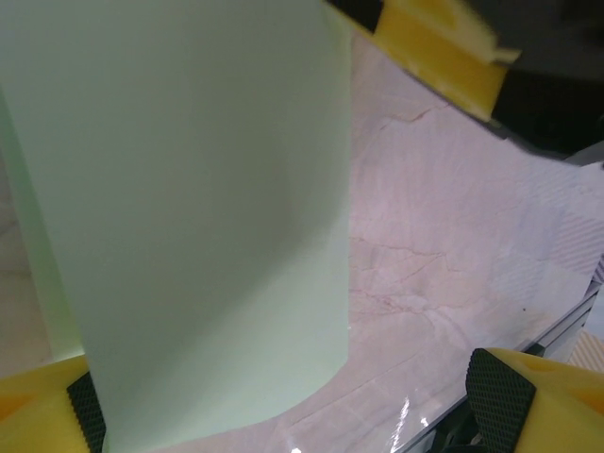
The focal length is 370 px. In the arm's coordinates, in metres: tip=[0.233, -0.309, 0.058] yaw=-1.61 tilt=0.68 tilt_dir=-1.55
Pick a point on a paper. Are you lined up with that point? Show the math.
Paper: pixel (181, 127)
Where the gripper would land if lowered vertically: (229, 303)
Offset right in the image ≈ -0.007 m
Offset up in the image ≈ 0.056 m
Image right, in the arm's axes = (cos(yaw), sin(yaw)) = (cos(-1.61), sin(-1.61)) = (-0.039, -0.999)
Image up, in the arm's axes = (-sin(yaw), cos(yaw)) = (0.999, -0.039)
Move = offset right · image right + offset up · image up = -0.007 · (-0.039, -0.999) + 0.056 · (0.999, -0.039) = (0.056, 0.005) m
Target = tip + move = (0.233, -0.309) + (0.056, 0.005) = (0.289, -0.304) m
Distance to move = √(0.056² + 0.005²) = 0.056 m
Lined up (within 0.02 m)? 0.056 ≥ 0.02, so no
